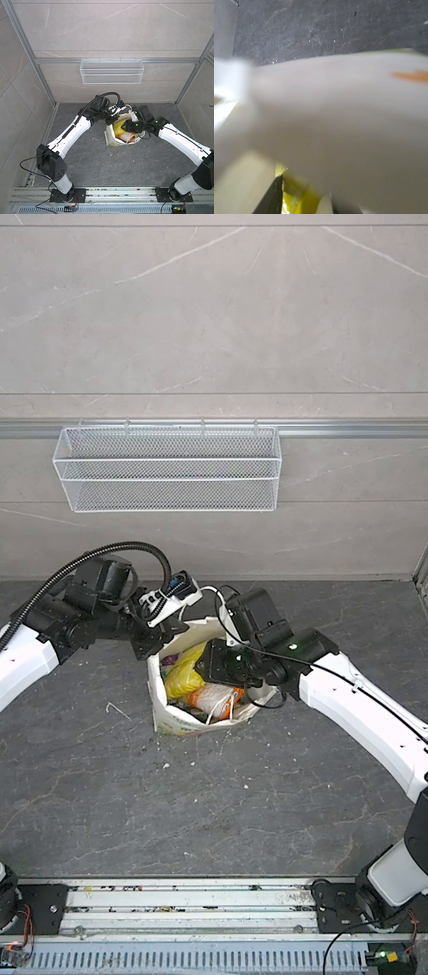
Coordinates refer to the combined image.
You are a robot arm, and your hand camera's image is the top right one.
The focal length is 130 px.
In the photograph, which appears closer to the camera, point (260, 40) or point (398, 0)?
point (398, 0)

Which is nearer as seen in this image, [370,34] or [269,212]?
[269,212]

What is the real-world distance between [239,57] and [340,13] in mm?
415

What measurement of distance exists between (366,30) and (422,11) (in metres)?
0.088

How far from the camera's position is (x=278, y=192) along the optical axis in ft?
0.243

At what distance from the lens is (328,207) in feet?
0.299

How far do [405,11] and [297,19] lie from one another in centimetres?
25.8

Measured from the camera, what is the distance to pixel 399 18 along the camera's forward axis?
262mm

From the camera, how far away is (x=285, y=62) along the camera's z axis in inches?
15.14

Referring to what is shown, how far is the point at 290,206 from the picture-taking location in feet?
0.295

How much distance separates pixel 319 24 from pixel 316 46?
5.1 cm

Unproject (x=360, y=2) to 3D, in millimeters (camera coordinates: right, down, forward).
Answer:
(84, -211, 295)

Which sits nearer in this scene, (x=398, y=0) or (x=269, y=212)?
(x=269, y=212)

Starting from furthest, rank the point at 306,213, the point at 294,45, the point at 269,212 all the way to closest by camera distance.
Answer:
the point at 294,45
the point at 306,213
the point at 269,212

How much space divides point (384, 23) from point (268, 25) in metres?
0.355

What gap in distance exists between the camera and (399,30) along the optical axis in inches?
10.26

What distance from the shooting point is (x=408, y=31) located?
25.4 cm

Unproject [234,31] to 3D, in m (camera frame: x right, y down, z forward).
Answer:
(-0.389, -0.317, 0.556)

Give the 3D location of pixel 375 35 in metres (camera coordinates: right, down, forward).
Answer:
(0.107, -0.134, 0.278)

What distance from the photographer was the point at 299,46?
0.363 m

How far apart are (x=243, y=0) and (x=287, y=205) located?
69.6 cm

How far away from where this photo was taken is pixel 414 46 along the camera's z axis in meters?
0.249

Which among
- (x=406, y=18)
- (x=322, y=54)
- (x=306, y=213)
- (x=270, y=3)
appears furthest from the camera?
(x=270, y=3)
